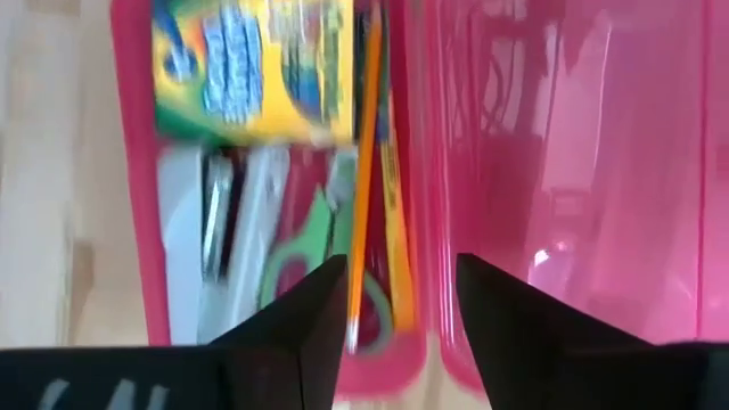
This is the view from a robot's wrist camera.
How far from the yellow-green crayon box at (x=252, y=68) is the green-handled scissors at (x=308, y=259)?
roughly 10.2 cm
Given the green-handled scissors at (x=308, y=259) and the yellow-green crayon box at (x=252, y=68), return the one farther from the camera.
My answer is the green-handled scissors.
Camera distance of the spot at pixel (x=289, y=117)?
17.9 cm from the camera.
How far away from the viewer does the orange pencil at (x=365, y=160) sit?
Its depth is about 19.6 cm.
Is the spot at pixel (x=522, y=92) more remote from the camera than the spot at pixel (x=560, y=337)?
Yes
